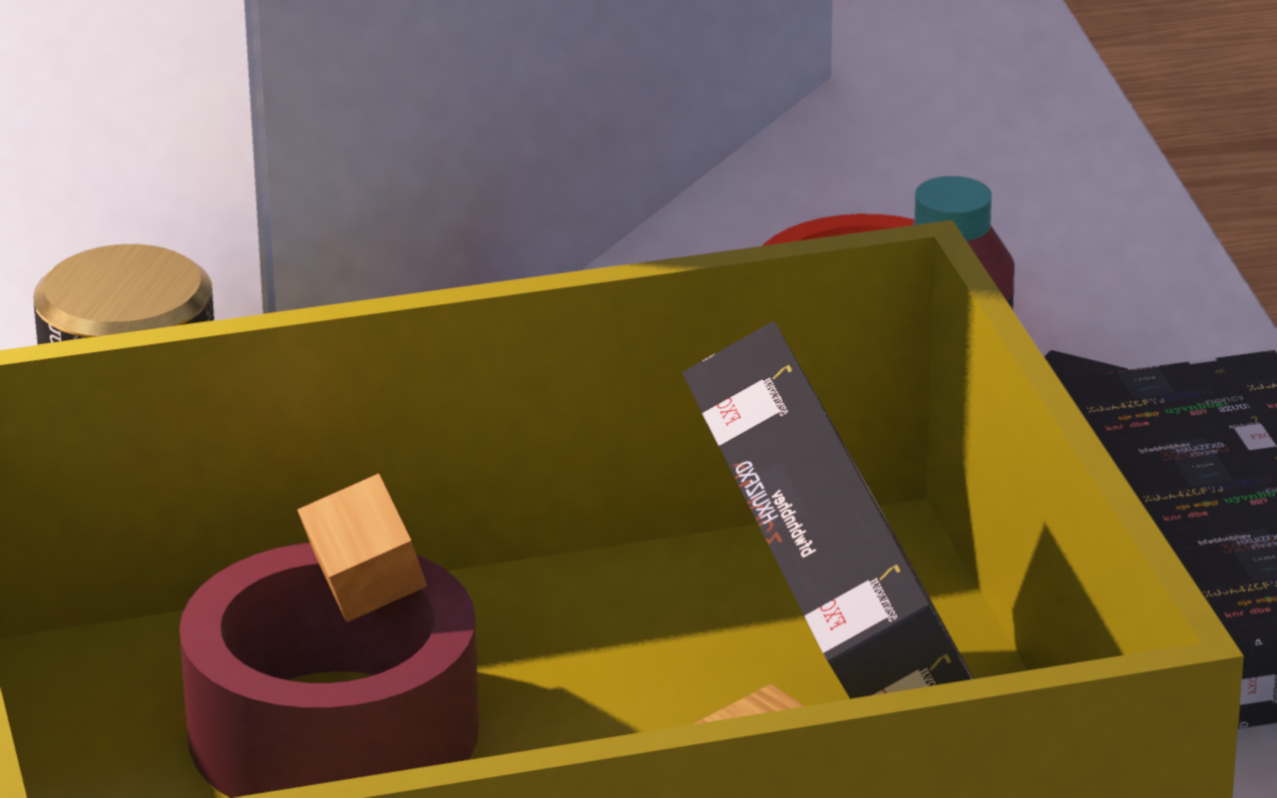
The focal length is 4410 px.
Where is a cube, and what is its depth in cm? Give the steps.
Position in the image: (362, 548)
Edge pixels: (338, 492), (387, 602)
Size in the image = sqrt((387 - 338)**2 + (602 - 492)**2) = 120 px
Actual size ~ 4.4 cm
Depth = focal length * actual size / size in the image = 4410 * 4.4 / 120 = 161.7 cm
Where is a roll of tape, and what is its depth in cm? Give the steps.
Position in the image: (312, 634)
Edge pixels: (183, 684), (475, 637)
Size in the image = sqrt((475 - 183)**2 + (684 - 637)**2) = 296 px
Actual size ~ 10.4 cm
Depth = focal length * actual size / size in the image = 4410 * 10.4 / 296 = 154.9 cm
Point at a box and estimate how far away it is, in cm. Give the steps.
Position in the image: (822, 521)
Edge pixels: (773, 554), (875, 498)
Size in the image = sqrt((875 - 773)**2 + (554 - 498)**2) = 116 px
Actual size ~ 3.9 cm
Depth = focal length * actual size / size in the image = 4410 * 3.9 / 116 = 148.3 cm
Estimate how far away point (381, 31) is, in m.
1.693
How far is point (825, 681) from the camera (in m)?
1.614
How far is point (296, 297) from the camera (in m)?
1.694
